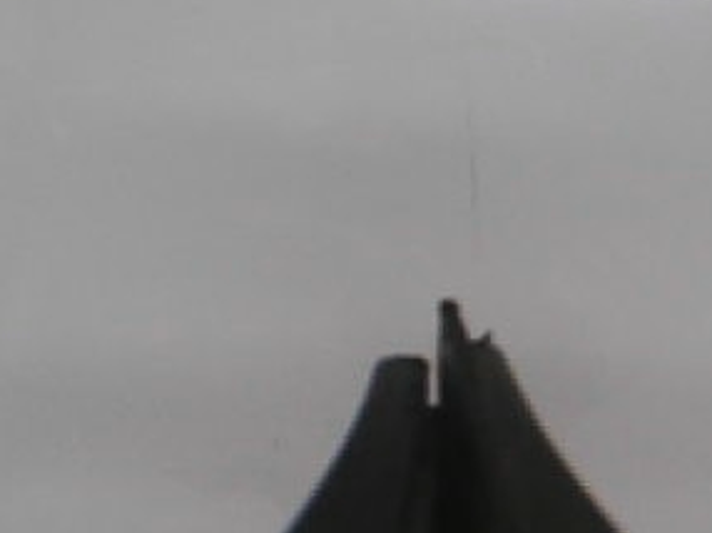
Pixel (496, 397) is how far from the camera in inches? Roughly is fine. Leave out the unit.
Answer: 4
Give the depth of pixel (210, 407) relative to the camera. In inches, please. Roughly is fine. Leave out the unit.
Answer: 13
Judging from the image, how far is pixel (210, 407) from pixel (616, 165) in inches? Roughly is fine. Leave out the unit.
Answer: 5
